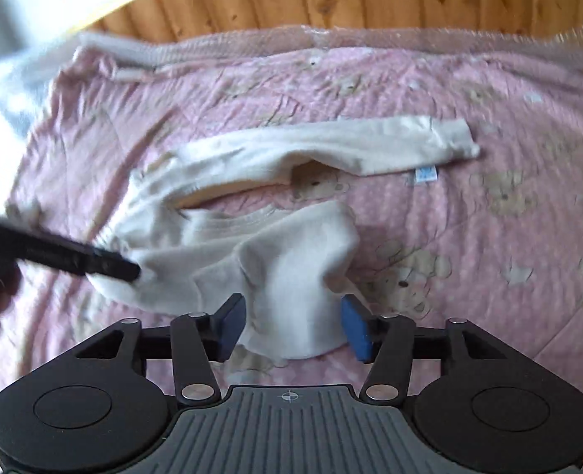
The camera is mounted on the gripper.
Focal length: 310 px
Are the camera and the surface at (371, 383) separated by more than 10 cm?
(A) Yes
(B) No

(B)

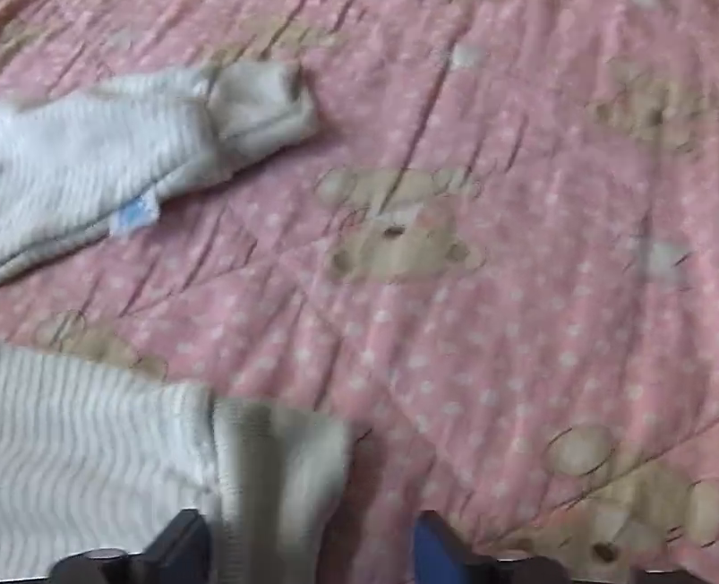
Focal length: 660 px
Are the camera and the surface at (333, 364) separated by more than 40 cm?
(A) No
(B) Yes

(A)

